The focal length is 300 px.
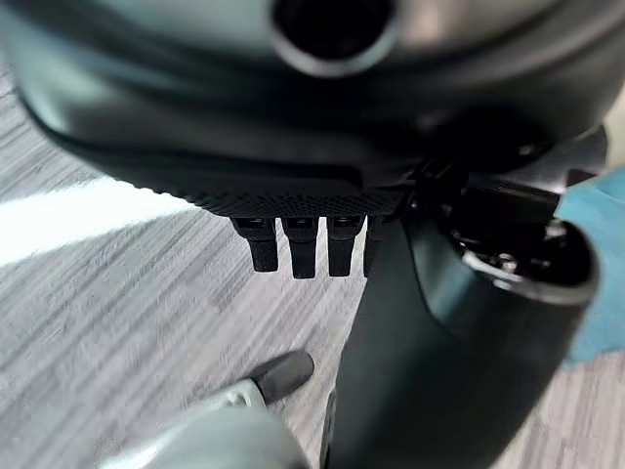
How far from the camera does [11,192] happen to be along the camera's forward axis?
52.0 cm

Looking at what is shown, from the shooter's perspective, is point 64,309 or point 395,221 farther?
point 64,309

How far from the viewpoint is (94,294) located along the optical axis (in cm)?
51.2

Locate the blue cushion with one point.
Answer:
(605, 315)

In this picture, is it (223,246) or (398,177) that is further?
(223,246)

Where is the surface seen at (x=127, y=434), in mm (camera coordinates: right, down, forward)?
(-326, 308, 483)

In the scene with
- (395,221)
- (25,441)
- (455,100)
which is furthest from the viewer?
(25,441)

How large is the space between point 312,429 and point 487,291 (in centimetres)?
59.9

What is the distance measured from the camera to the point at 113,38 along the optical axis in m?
0.044

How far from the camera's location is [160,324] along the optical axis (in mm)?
526

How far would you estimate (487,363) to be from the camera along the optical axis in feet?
0.176

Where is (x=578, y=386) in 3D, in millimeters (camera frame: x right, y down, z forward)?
(617, 344, 721)

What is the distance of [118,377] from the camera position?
0.496 metres

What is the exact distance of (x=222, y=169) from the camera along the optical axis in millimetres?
65

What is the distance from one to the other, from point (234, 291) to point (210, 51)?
0.556 meters

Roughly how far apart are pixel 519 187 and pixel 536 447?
2.884 ft

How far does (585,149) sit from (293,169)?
0.062 meters

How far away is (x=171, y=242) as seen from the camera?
1.831 feet
